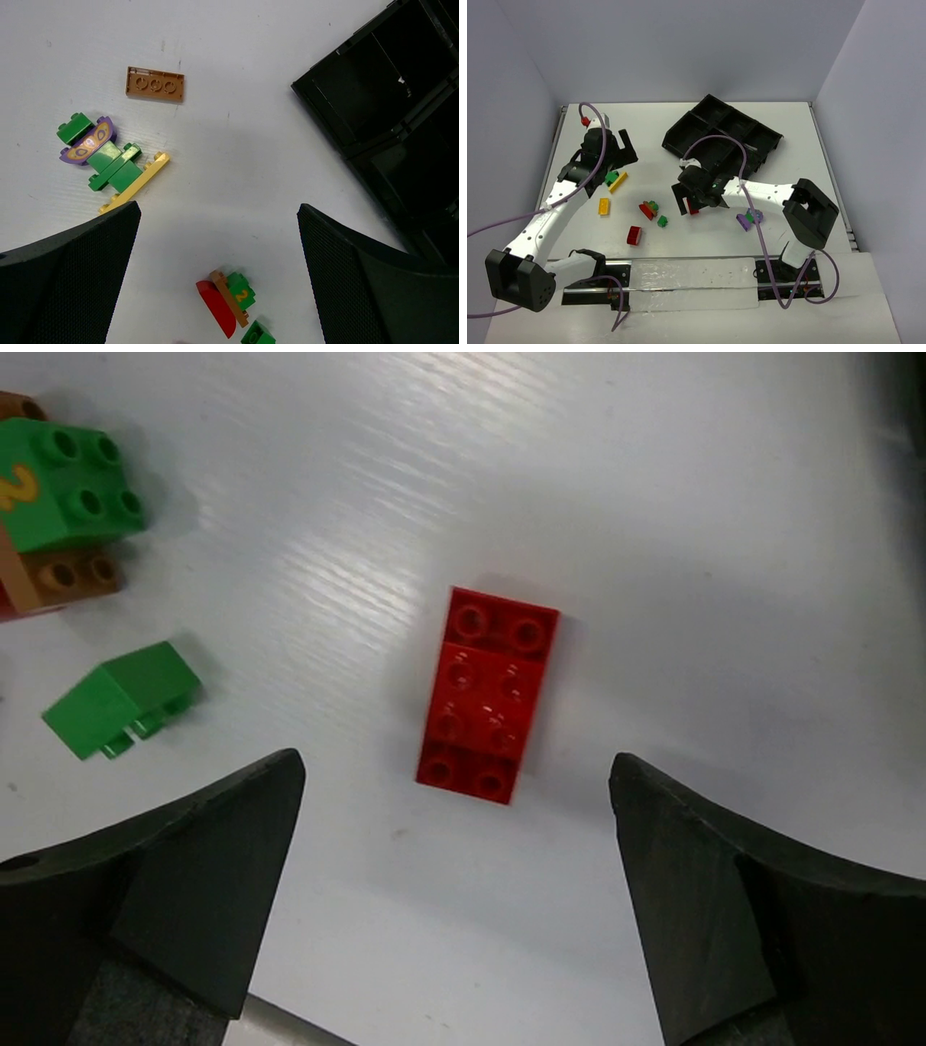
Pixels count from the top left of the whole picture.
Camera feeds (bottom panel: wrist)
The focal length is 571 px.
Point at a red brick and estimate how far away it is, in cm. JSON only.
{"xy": [487, 692], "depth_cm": 17.0}
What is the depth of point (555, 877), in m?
0.205
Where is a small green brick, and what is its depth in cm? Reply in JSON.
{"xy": [118, 699], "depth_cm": 17.1}
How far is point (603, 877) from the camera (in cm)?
20.2
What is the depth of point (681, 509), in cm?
16.0
